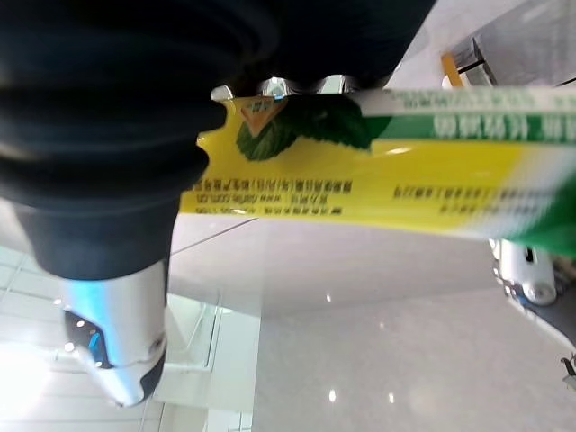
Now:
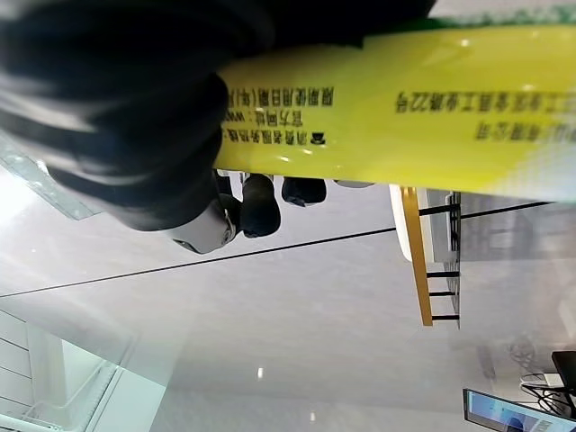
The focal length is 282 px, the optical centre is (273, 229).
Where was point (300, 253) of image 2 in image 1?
hidden
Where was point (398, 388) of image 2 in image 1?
[462, 272]
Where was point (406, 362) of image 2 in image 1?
[468, 247]
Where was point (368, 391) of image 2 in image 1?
[436, 281]
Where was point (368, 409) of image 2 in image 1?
[437, 297]
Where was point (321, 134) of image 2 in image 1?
moved
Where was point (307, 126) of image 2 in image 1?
moved
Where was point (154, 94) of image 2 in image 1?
on the gripper
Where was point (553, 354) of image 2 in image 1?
out of view
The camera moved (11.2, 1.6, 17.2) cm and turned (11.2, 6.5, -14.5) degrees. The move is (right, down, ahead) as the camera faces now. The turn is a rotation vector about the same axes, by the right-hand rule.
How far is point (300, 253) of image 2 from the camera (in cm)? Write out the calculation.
Same point in image 1: hidden, so can't triangulate
Depth by eye ~ 60.1 cm
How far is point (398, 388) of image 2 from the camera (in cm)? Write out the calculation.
Same point in image 1: (462, 272)
Lens distortion: small
Corrected for the turn = (462, 272) rotated by (-11.2, -6.5, 14.5) degrees = (406, 369)
Disparity in y = 369 - 388 = -19 px
Pixels from centre = 369 - 229 = 140 px
Depth = (focal length * move down - pixels from centre * move ahead) / disparity = (282 * 1.6 - 140 * 17.2) / (-19) = (451.2 - 2408) / (-19) = -1956.8 / (-19) = 103.0 cm
